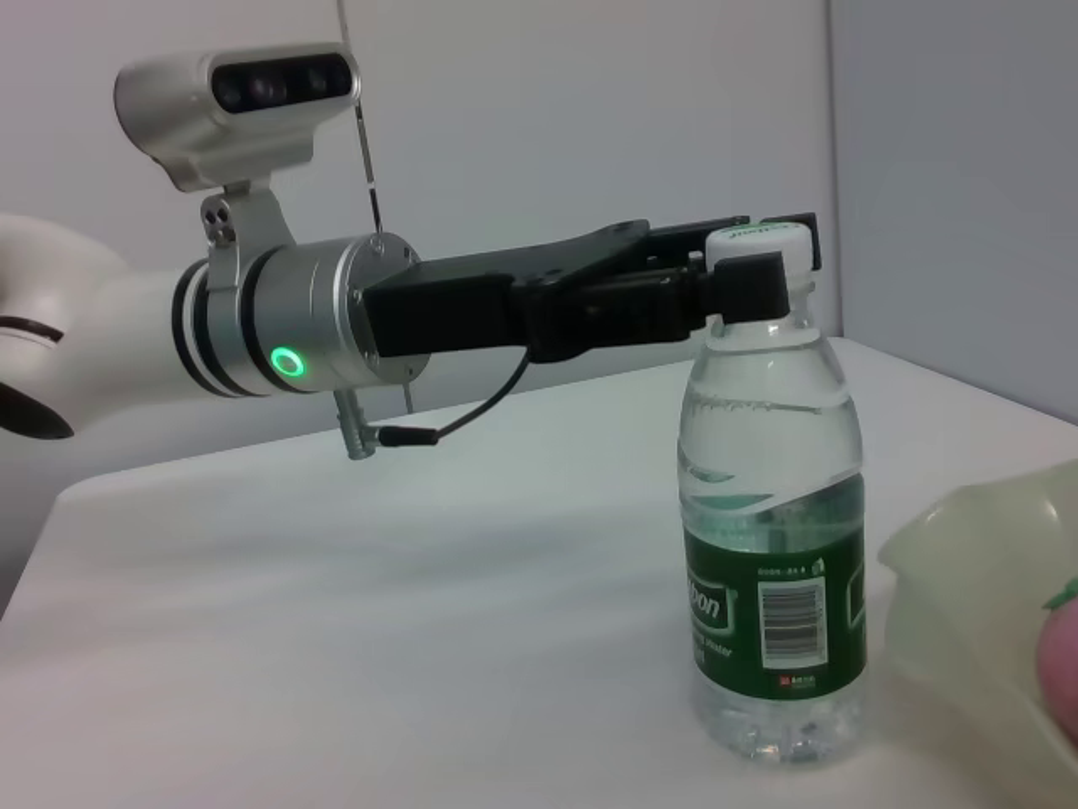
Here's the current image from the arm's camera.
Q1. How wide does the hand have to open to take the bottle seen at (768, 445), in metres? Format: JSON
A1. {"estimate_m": 0.057}

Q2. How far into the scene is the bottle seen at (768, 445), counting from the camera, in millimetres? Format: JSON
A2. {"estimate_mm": 315}

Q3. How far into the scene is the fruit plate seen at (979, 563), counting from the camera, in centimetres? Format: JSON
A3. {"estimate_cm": 38.9}

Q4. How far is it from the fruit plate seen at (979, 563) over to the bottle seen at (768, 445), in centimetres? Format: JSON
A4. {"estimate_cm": 12.9}

